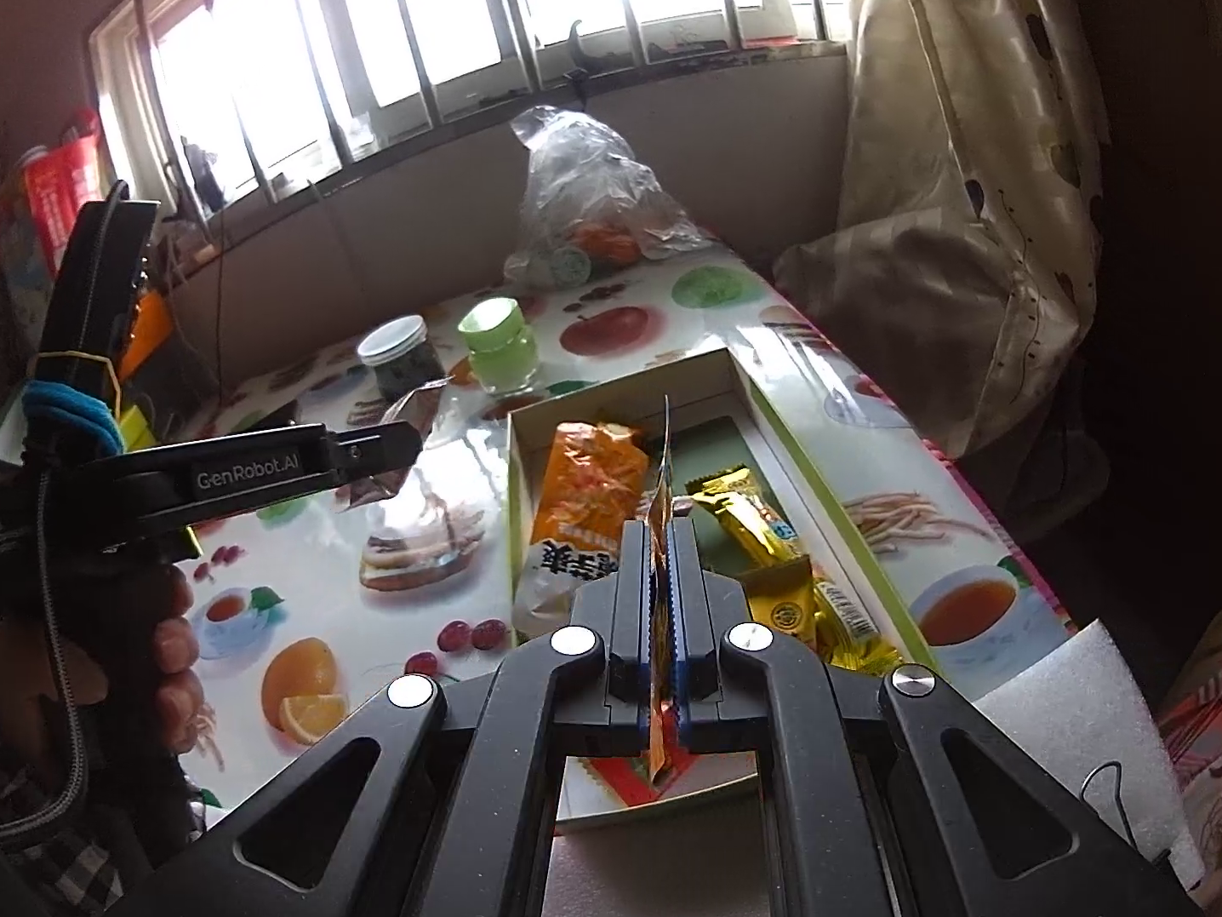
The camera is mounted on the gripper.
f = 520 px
Placing a thin print of this photo face up on a lightbox and looking down, which side would the white lid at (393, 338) appear on: right or left?
Left.
The white lid lands on which side, right or left, if the image is flipped top-to-bottom?
Left.
